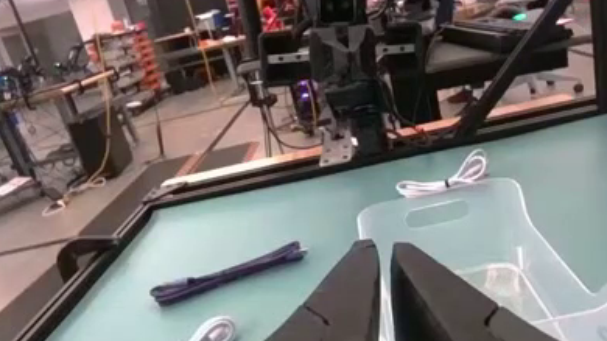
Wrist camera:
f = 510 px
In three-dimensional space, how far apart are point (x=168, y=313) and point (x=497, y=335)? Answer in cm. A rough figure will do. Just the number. 55
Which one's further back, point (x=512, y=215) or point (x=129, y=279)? point (x=129, y=279)
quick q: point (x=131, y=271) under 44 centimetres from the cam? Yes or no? no
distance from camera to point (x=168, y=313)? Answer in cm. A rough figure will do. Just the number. 56
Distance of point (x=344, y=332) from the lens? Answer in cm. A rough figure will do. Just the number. 7
